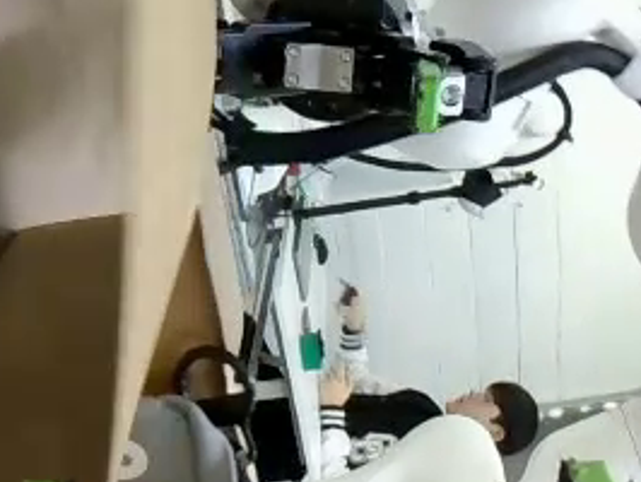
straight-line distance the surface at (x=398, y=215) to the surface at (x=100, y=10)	310 cm
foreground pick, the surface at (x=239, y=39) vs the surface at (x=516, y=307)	the surface at (x=239, y=39)
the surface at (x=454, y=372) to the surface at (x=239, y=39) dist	375 cm
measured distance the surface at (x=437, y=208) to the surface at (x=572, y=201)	58 cm
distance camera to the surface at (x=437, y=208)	359 cm
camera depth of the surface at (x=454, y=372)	400 cm
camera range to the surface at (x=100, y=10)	53 cm
